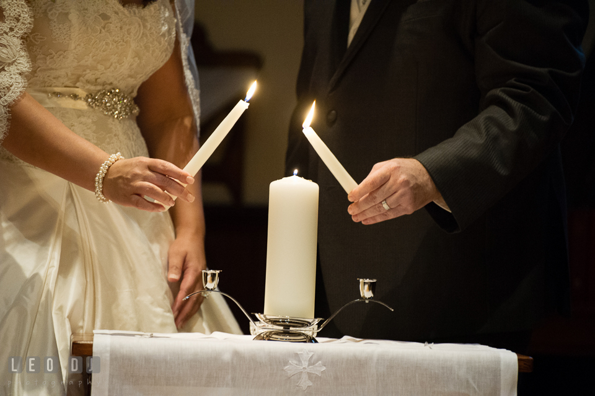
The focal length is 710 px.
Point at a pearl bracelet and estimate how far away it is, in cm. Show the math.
Pixel: (103, 175)
Edge pixels: (97, 198), (112, 154)
Span in the image = sqrt((112 - 97)^2 + (198 - 154)^2) = 46 px
Actual span ≈ 7.5 cm
Distance from the camera = focal length * actual span / span in the image = 710 * 7.5 / 46 = 115.8 cm
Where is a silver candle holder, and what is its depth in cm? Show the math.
Pixel: (286, 323)
Edge pixels: (184, 299), (392, 310)
Span in the image = sqrt((392 - 184)^2 + (310 - 299)^2) = 208 px
Actual span ≈ 30.0 cm
Distance from the camera = focal length * actual span / span in the image = 710 * 30.0 / 208 = 102.4 cm
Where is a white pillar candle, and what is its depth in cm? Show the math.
Pixel: (291, 248)
Edge pixels: (289, 315), (294, 175)
Span in the image = sqrt((294 - 289)^2 + (315 - 175)^2) = 140 px
Actual span ≈ 20.2 cm
Distance from the camera = focal length * actual span / span in the image = 710 * 20.2 / 140 = 102.4 cm
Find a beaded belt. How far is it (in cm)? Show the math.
Pixel: (87, 100)
Edge pixels: (27, 92), (137, 106)
Span in the image = sqrt((137 - 27)^2 + (106 - 92)^2) = 111 px
Actual span ≈ 21.1 cm
Distance from the camera = focal length * actual span / span in the image = 710 * 21.1 / 111 = 135.0 cm
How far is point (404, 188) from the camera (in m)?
1.141
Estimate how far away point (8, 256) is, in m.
1.164
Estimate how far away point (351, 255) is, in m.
1.493
